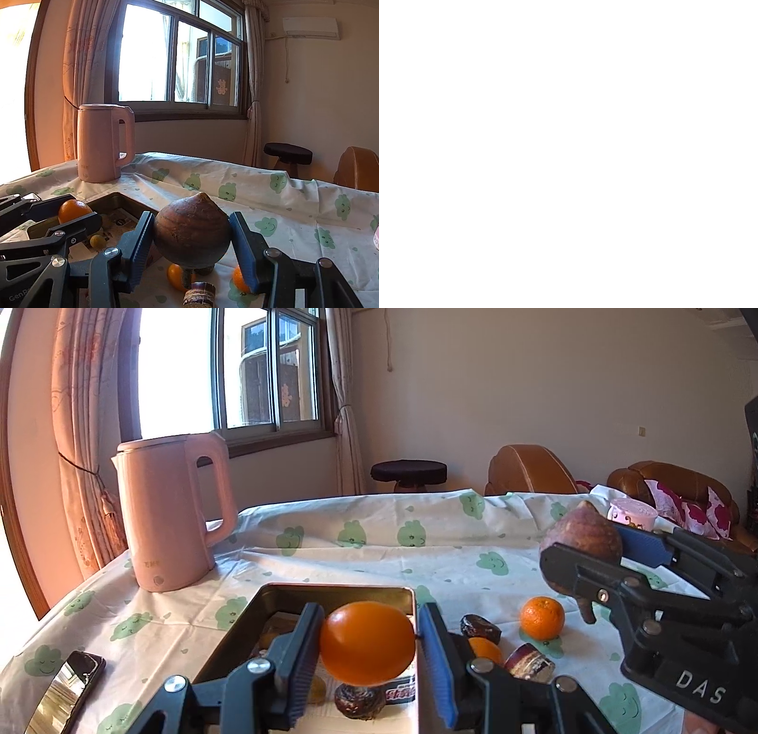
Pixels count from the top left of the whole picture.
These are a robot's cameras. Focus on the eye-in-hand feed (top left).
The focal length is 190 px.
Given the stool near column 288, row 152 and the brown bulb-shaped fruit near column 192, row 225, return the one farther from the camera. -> the stool
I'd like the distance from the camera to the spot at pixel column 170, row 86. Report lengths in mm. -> about 1541 millimetres
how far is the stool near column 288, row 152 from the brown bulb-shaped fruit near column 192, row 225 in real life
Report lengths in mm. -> about 2005 millimetres
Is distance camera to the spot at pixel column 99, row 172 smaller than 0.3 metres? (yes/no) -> no
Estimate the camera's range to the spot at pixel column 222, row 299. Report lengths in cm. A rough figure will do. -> about 17 centimetres
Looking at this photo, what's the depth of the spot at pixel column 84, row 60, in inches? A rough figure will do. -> about 34 inches
